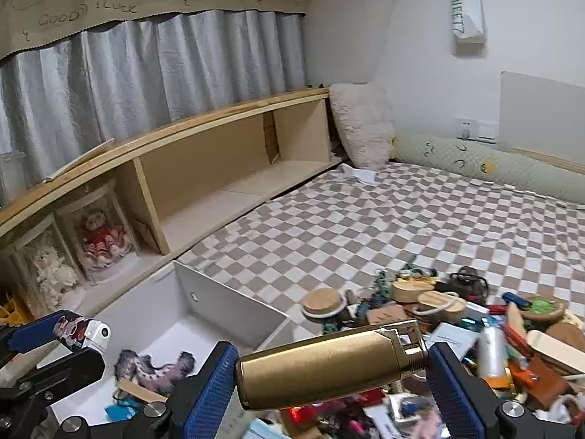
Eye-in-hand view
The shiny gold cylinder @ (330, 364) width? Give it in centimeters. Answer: That'd be about 2.3 cm.
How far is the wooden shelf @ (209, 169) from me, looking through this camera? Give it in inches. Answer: It's about 38.5 in away.
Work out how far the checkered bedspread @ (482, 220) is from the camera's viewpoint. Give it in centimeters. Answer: The checkered bedspread @ (482, 220) sits about 78.2 cm away.
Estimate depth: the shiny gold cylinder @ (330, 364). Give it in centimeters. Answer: Approximately 10.5 cm.
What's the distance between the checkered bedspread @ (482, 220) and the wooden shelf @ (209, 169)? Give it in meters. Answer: About 0.879 m.
